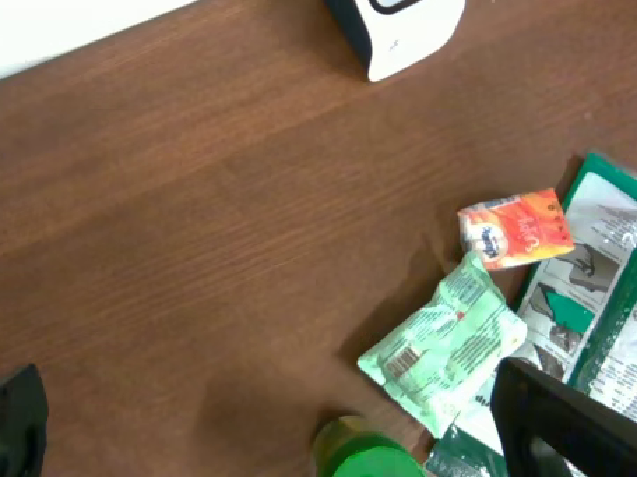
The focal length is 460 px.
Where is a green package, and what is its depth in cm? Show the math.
Location: (430, 363)
Edges: (396, 400), (502, 295)
Apparent size = sqrt((502 - 396)^2 + (400 - 295)^2) = 149 px
Real size: about 11.2 cm
Distance = focal length * real size / apparent size = 460 * 11.2 / 149 = 34.6 cm
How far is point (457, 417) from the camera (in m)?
0.351
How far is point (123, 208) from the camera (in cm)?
38.5
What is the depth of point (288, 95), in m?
0.407
